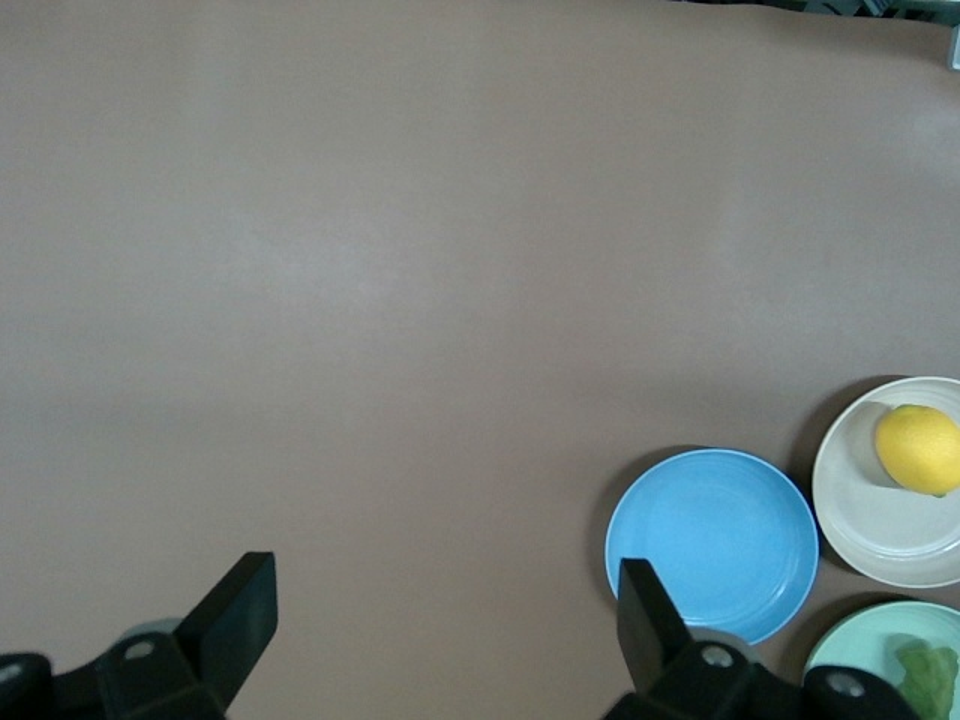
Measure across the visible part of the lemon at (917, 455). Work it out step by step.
True size ≈ 7.5 cm
Opposite edges: (917, 405), (917, 491)
Size in the image = 491 − 405 = 86 px
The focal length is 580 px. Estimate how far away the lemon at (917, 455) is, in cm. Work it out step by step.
Distance = focal length × true size ÷ size in the image = 580 × 7.5 ÷ 86 = 50.6 cm
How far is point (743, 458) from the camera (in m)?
0.540
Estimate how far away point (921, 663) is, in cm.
54.2
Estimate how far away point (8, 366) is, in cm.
58.7
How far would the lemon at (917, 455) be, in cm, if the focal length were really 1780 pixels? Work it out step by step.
Distance = focal length × true size ÷ size in the image = 1780 × 7.5 ÷ 86 = 155.2 cm
